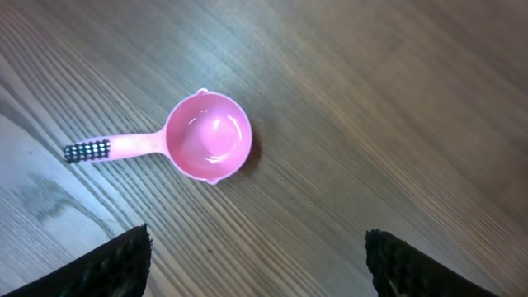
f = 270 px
Could you estimate how far the pink scoop at column 202, row 139 is from the fingertips of the gripper?
18 cm

